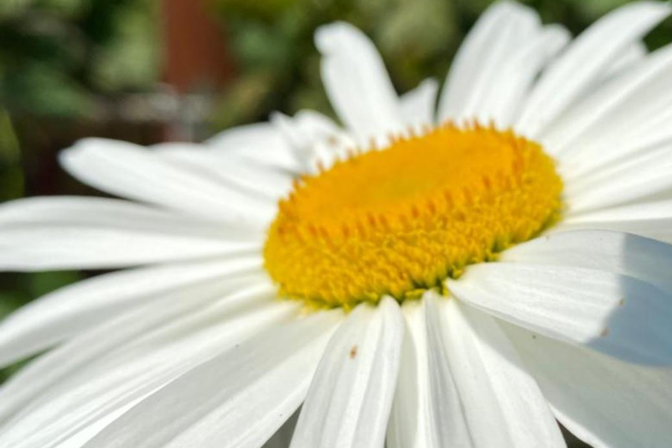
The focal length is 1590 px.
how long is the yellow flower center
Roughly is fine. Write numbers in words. twenty-nine millimetres
